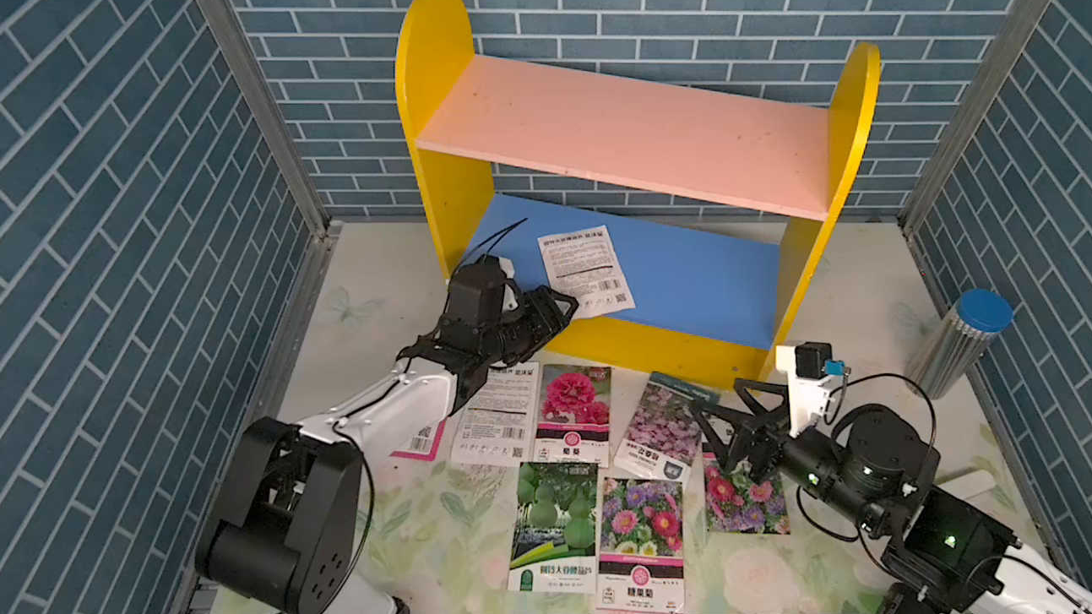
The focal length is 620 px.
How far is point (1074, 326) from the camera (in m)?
0.854
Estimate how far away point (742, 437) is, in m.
0.608
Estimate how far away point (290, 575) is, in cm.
44.3
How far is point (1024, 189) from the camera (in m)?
0.954
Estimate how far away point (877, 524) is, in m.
0.573
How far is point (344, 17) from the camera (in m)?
0.944
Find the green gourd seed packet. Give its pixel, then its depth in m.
(554, 546), 0.834 m
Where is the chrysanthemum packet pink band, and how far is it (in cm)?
(642, 527), 85.4 cm
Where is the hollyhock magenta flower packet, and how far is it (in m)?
(574, 407), 0.975 m
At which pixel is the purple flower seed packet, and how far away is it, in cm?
(663, 436), 93.6 cm
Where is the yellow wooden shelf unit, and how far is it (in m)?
(725, 207), 0.713 m
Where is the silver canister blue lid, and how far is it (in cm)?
(958, 342), 88.1 cm
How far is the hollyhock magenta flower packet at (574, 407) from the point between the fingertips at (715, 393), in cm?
32.8
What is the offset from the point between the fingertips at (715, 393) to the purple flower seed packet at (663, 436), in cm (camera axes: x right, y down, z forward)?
-3.3, 10.8, 23.4
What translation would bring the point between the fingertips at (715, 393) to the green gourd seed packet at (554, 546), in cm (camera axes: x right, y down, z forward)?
-19.0, 23.0, 13.1
